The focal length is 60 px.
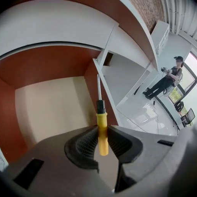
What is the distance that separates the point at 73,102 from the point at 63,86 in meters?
0.064

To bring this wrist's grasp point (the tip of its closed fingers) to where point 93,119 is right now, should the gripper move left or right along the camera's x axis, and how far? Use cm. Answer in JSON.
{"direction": "left", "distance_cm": 2.8}

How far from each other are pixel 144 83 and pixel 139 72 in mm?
973

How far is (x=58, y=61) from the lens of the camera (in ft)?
0.374

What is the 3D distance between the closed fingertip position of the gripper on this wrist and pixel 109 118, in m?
0.046

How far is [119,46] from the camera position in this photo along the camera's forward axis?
0.438 ft

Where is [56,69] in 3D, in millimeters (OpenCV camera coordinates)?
(-119, -82, 133)

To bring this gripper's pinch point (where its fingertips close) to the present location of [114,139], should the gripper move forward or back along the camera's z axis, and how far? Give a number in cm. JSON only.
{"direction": "back", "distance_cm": 2.6}

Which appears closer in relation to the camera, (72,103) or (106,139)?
(106,139)

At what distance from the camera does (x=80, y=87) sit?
0.203 meters

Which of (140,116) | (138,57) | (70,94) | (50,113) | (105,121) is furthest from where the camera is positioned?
(140,116)

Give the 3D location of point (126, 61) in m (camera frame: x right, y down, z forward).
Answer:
(0.312, -0.416, 0.539)

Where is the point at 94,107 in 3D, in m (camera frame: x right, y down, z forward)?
(-0.013, 0.033, 0.202)

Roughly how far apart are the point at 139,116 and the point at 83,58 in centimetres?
151.1

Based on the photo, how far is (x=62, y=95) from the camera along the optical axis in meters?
0.169

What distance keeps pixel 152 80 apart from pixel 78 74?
1.612 metres

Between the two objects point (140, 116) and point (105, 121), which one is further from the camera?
point (140, 116)

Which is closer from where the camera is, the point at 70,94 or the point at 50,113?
the point at 50,113

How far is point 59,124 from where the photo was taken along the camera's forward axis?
143mm

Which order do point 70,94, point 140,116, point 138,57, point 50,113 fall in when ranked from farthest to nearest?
point 140,116, point 138,57, point 70,94, point 50,113

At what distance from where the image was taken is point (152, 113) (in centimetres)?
134.9

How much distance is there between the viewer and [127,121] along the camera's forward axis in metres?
1.016

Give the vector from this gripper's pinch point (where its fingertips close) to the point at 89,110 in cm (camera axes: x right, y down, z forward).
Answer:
(-4.0, -1.1, 8.4)

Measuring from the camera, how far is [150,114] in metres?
1.298

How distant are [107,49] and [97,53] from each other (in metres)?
0.029

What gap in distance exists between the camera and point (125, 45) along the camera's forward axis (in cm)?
13.6

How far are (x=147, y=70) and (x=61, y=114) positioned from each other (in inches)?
39.15
